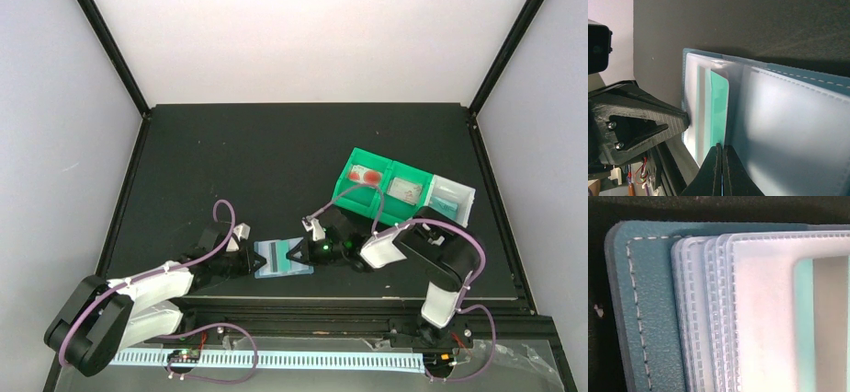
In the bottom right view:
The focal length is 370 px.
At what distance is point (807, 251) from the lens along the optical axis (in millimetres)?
94

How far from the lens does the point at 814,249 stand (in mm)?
95

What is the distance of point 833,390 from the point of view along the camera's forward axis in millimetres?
101

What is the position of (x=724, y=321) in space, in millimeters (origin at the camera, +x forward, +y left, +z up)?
(83, -1, -6)

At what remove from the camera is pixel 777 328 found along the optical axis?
89 mm

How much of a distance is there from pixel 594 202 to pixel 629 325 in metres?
0.025

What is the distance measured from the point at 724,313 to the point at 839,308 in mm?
36

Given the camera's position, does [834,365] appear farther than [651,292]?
Yes

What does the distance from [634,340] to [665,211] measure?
0.030 meters

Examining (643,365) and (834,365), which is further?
(834,365)

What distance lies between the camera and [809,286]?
0.308 ft

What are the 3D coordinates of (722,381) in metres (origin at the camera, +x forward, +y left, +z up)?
(0.083, -0.001, -0.020)

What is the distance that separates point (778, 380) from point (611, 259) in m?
0.047

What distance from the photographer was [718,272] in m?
0.081

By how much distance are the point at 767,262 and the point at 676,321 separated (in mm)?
25

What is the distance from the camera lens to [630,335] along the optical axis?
0.251ft

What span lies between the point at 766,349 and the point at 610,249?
0.132ft

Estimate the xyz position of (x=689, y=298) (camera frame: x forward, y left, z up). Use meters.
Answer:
(0.079, 0.006, -0.001)

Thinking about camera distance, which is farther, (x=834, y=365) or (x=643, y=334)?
(x=834, y=365)

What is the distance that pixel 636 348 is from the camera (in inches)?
3.04

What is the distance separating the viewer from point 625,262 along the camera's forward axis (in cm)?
7.6
